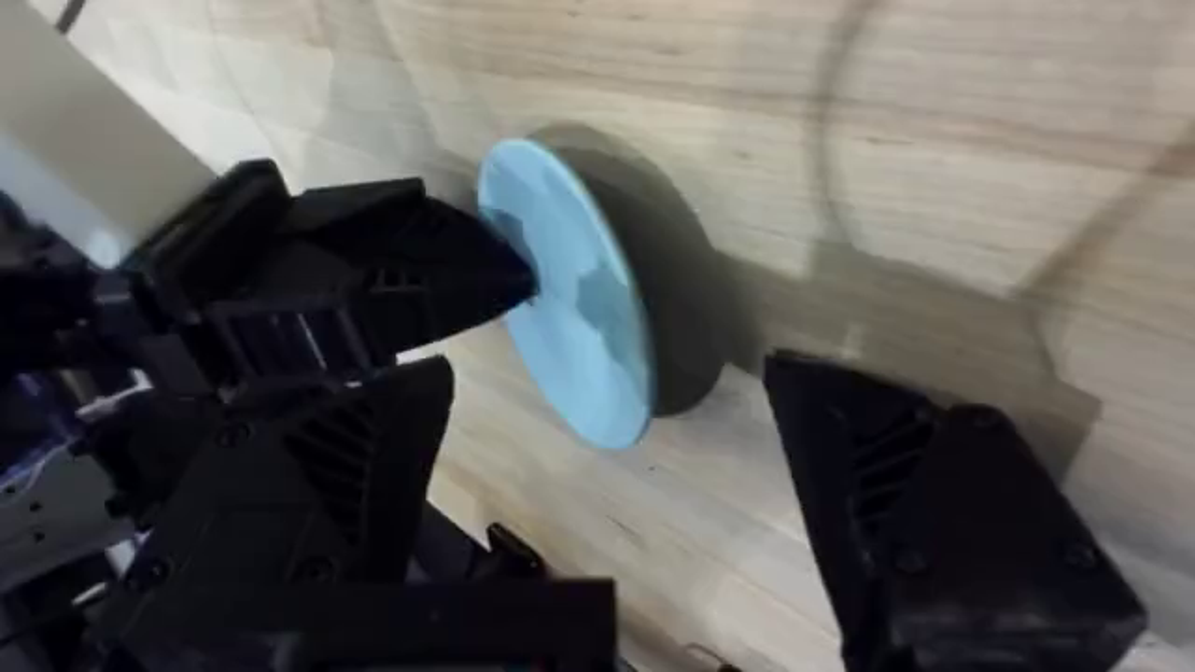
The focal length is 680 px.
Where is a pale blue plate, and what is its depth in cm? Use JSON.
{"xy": [579, 327], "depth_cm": 24.6}
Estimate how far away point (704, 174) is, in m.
0.20
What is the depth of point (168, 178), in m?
0.25
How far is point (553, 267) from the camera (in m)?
0.25
